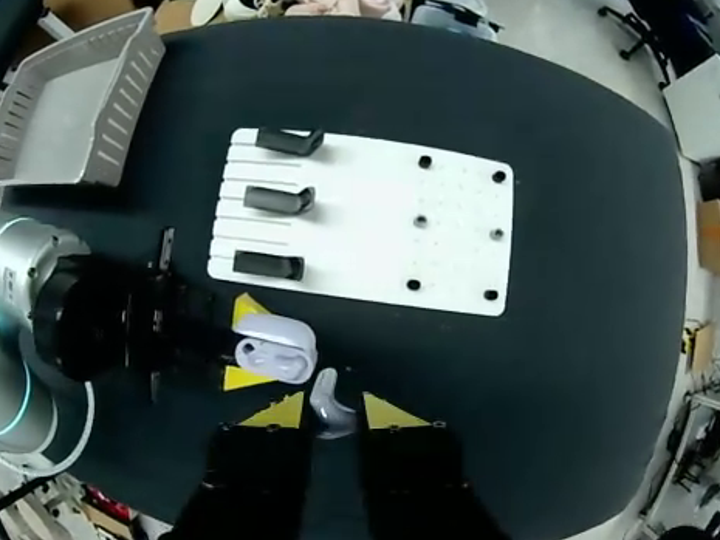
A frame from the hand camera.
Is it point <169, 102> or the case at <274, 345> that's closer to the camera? The closer one is the case at <274, 345>.
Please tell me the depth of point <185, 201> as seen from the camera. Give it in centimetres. 31.1 centimetres, roughly.
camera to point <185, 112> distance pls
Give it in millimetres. About 316 millimetres.
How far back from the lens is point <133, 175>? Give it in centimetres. Somewhere near 31.2 centimetres.
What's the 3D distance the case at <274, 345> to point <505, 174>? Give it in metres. About 0.273 metres, straight-line.
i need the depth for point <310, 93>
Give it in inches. Around 12.6 inches.
